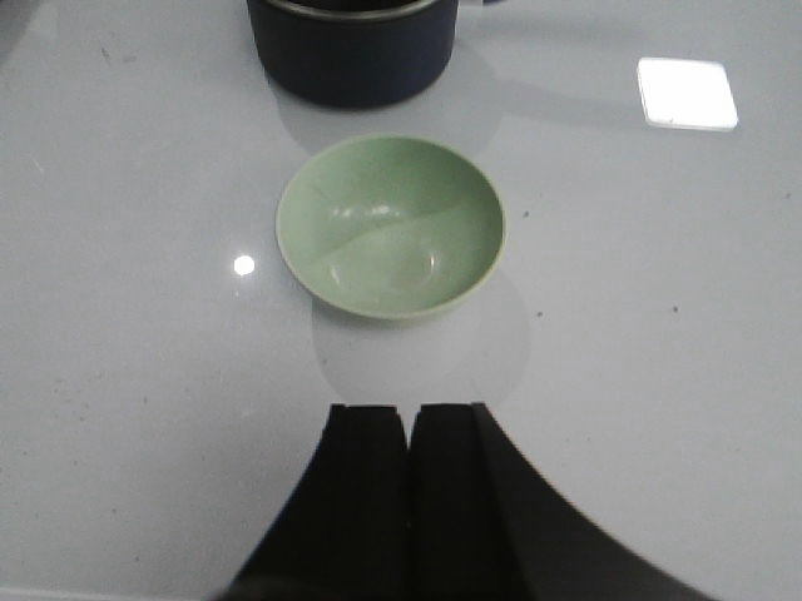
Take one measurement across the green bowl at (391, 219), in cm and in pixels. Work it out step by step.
Real size ≈ 13.6 cm
Edge pixels: (277, 227), (504, 227)
Size in the image = 504 − 277 = 227 px
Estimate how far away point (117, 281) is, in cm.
40.1
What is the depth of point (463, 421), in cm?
10.9
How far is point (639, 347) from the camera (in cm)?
39.3
